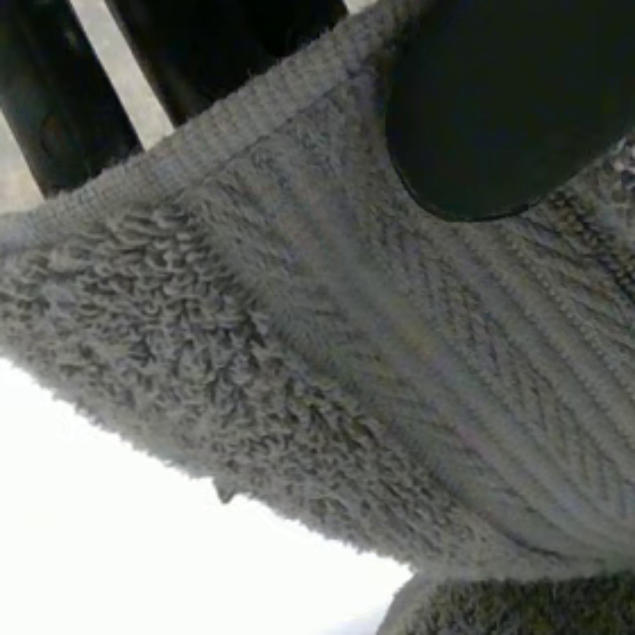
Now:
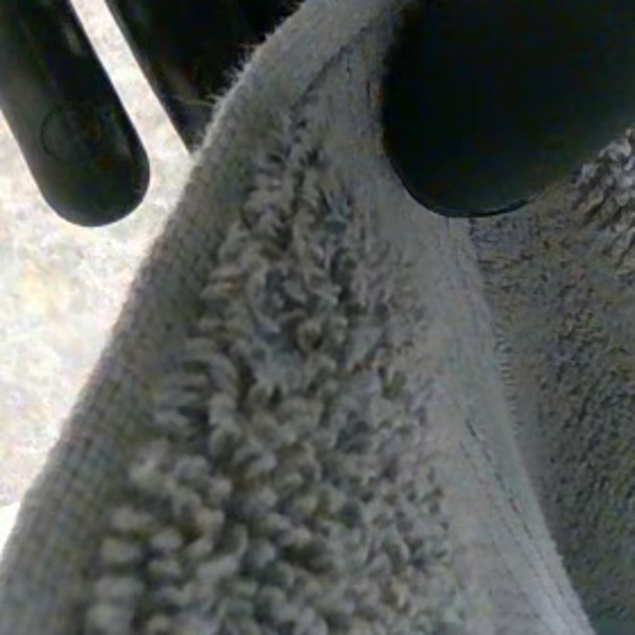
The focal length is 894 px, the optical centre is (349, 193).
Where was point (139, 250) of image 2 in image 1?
hidden
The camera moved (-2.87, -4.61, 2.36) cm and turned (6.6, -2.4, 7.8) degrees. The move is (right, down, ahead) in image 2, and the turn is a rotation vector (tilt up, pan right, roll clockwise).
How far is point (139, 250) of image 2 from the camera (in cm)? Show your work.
Match in image 1: hidden, so can't triangulate
Estimated depth ≈ 66.9 cm
